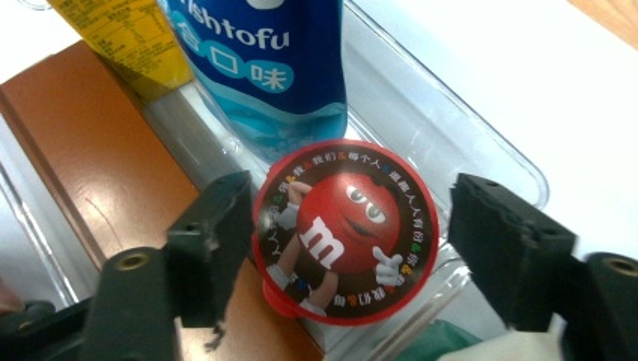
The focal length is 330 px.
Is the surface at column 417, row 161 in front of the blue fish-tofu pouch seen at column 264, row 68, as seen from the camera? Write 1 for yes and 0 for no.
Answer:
0
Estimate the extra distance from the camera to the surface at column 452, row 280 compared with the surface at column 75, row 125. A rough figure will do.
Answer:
4 cm
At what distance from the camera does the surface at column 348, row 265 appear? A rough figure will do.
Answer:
10 cm
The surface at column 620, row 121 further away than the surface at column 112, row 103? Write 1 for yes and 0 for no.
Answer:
1
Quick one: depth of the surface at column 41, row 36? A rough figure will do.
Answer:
23 cm
